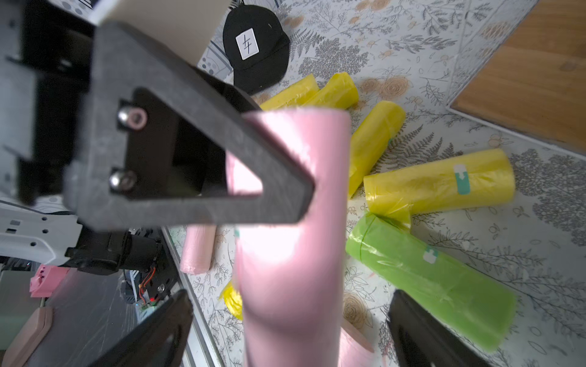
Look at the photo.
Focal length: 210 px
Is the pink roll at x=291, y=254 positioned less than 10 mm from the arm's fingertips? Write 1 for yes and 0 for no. 0
